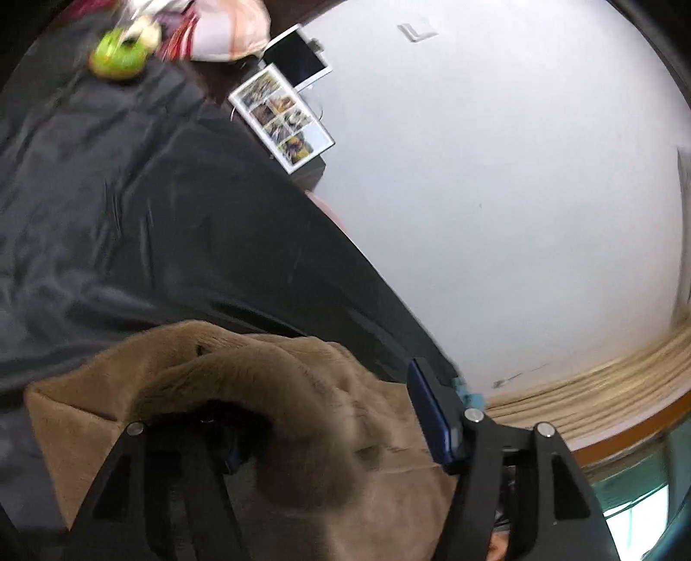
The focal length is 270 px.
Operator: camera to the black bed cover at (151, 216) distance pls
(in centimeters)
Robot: 14.0 centimetres
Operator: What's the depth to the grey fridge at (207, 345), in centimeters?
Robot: not in this picture
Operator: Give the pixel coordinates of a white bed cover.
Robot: not in this picture
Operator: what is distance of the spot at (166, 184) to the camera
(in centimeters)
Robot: 15.3 centimetres
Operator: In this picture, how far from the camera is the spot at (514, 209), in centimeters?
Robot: 76.3 centimetres
